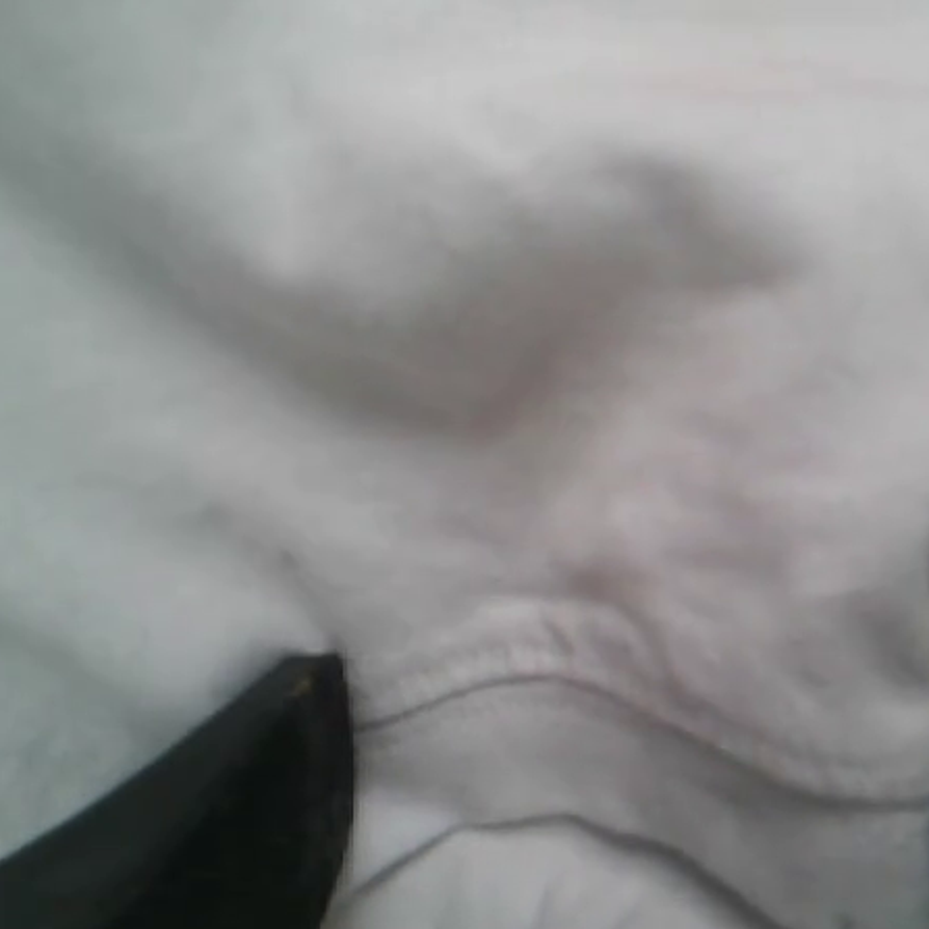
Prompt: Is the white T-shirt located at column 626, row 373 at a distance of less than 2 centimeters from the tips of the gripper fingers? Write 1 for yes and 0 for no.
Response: 0

